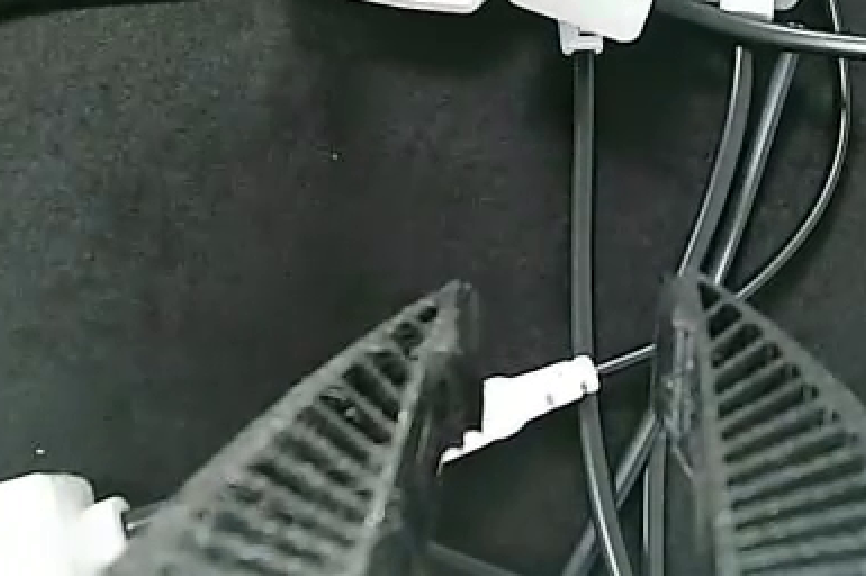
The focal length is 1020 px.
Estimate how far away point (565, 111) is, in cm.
22.6
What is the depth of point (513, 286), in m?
0.215
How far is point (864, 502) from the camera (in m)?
0.094
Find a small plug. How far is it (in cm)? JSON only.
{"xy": [516, 408], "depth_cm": 19.5}
